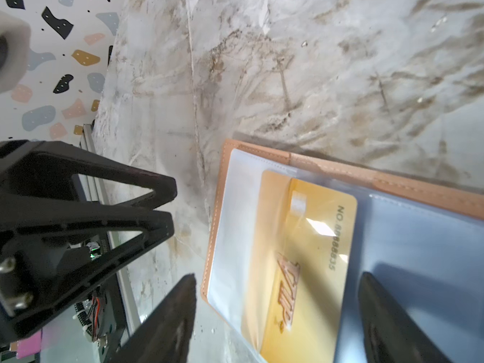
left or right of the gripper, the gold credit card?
right
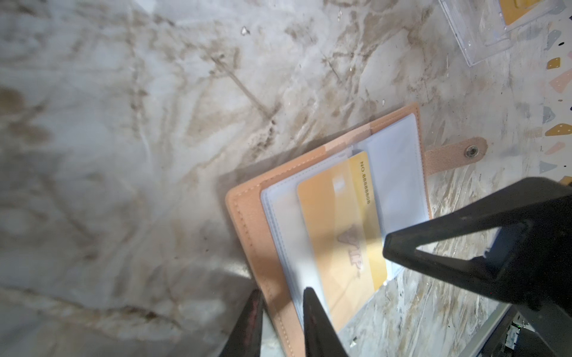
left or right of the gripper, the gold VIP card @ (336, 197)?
right
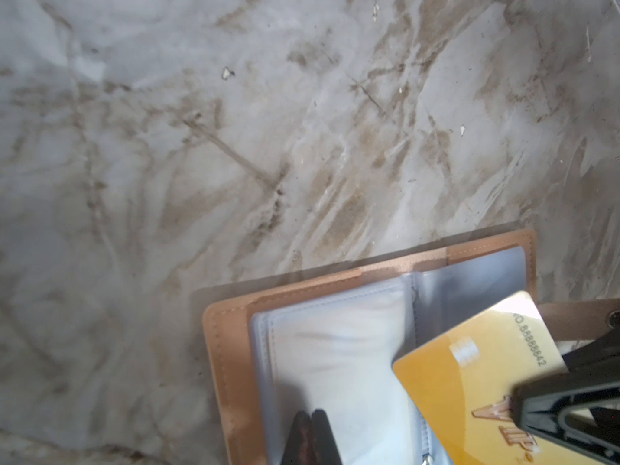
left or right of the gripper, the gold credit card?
right
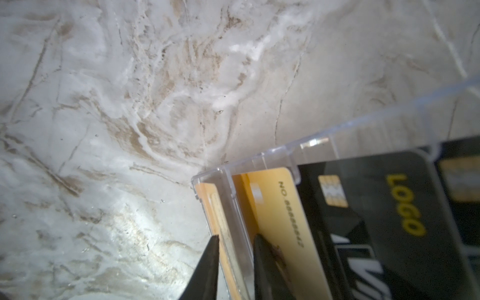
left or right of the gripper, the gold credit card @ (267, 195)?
right
